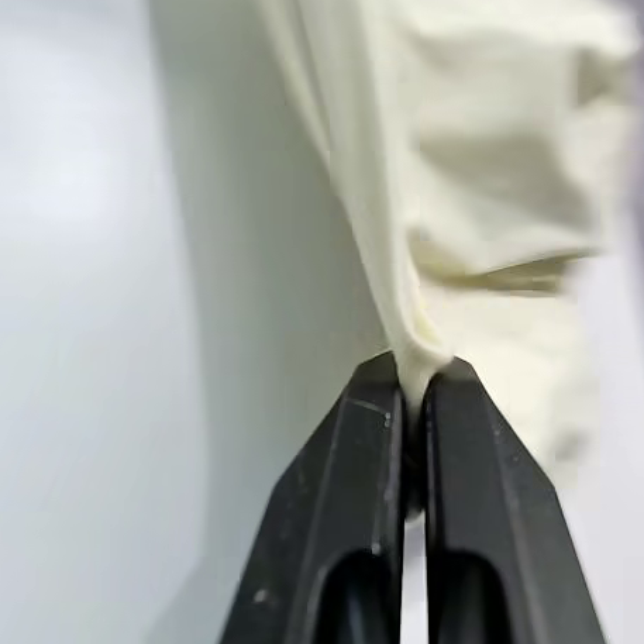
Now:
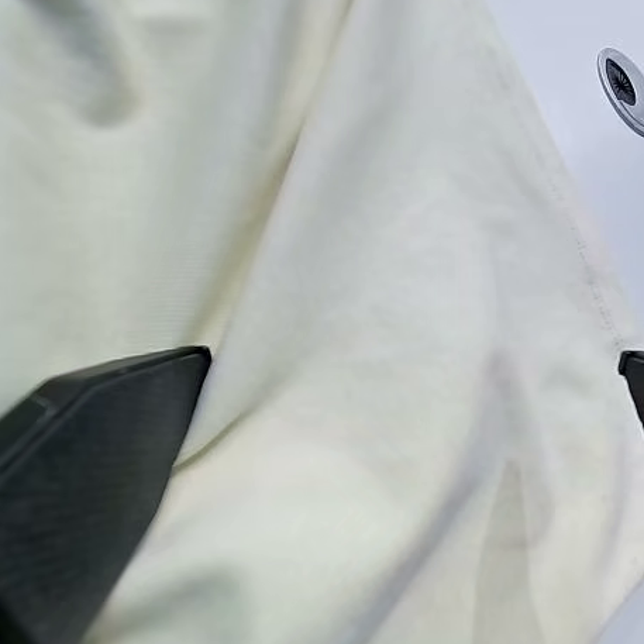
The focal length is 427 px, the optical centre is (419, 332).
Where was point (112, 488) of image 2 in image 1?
on the gripper
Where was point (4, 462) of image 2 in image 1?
on the gripper
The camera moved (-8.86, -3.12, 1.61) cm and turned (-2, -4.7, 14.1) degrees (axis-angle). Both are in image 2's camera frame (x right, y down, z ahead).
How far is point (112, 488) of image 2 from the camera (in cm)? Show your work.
Same point in image 1: it moves with the camera, so can't triangulate
Estimated depth ≈ 6.6 cm
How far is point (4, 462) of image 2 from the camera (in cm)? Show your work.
Same point in image 1: it moves with the camera, so can't triangulate
Estimated depth ≈ 4.8 cm
